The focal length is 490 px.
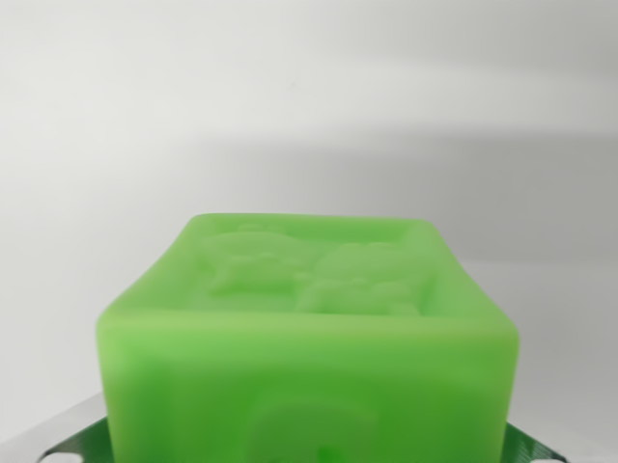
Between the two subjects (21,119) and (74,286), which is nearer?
(21,119)

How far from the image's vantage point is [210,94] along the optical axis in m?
0.213

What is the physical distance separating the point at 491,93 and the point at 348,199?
77mm

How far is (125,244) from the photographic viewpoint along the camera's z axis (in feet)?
0.763

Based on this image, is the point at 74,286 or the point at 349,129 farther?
the point at 74,286

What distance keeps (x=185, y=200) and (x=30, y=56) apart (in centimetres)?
8.8

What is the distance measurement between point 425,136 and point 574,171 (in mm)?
69

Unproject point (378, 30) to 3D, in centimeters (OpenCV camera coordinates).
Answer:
(2.5, -8.5, 20.5)

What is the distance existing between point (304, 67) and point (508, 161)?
3.92 inches

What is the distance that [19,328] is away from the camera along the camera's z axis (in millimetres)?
245

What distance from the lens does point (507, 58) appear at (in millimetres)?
208

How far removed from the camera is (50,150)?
0.221 meters

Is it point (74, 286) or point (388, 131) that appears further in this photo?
point (74, 286)

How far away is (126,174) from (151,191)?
0.013 metres

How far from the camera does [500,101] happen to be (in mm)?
213

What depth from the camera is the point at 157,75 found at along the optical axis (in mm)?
211

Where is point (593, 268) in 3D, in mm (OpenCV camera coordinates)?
(131, 17, 234)

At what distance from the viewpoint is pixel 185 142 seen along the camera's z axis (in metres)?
0.219

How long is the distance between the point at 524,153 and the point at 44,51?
0.212 meters

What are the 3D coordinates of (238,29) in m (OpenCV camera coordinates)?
(-0.033, -0.085, 0.206)

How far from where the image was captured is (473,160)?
8.67 inches
